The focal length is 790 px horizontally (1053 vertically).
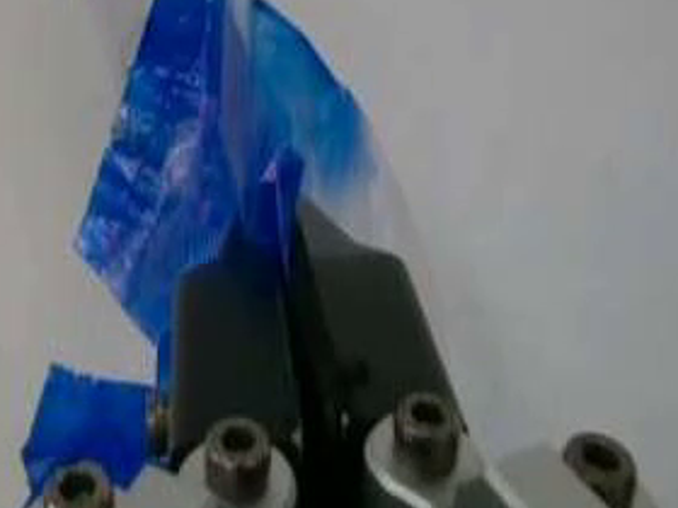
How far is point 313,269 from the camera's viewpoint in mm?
121

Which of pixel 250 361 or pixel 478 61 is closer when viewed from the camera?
pixel 250 361

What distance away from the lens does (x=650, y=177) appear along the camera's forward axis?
1.260 feet

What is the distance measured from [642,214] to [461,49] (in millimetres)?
99

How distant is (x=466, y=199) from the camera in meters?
0.398

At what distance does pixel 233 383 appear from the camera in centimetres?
10.4

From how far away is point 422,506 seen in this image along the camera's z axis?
0.090 metres

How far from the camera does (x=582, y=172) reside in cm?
38.8

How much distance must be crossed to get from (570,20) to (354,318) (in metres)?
0.293

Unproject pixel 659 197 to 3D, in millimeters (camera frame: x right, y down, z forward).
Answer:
(141, -20, 385)

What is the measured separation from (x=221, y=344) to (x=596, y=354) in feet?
1.068

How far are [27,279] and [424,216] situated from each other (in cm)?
22.9

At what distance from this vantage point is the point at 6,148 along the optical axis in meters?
0.429

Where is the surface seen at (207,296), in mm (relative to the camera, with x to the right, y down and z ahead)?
(-20, 5, 120)

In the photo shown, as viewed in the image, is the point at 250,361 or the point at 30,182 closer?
the point at 250,361

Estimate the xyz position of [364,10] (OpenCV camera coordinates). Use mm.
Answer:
(11, -88, 387)

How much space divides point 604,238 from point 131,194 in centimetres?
29.2

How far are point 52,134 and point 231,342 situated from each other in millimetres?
349

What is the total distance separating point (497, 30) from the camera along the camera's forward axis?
1.248 feet

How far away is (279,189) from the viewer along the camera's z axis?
13.3 centimetres
